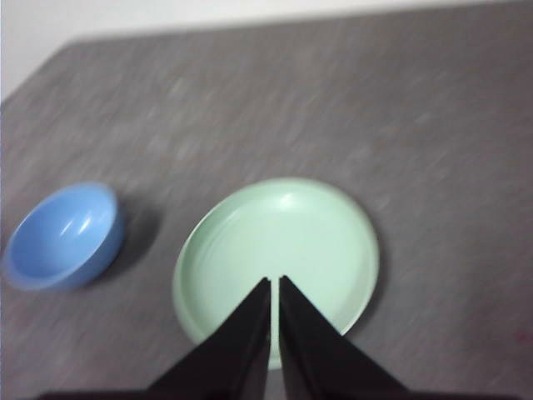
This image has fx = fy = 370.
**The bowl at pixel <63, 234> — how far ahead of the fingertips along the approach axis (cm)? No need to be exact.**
Roughly 32 cm ahead of the tips.

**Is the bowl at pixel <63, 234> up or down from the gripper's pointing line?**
In the gripper's frame, pointing straight at the bowl at pixel <63, 234> requires the gripper to move down.

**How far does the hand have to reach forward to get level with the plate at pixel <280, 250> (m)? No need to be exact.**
I'd say 0.25 m.

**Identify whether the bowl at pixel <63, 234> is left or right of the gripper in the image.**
My answer: left.

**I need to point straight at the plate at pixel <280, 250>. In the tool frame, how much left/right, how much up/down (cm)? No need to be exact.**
It's 1 cm to the right and 12 cm down in the gripper's frame.

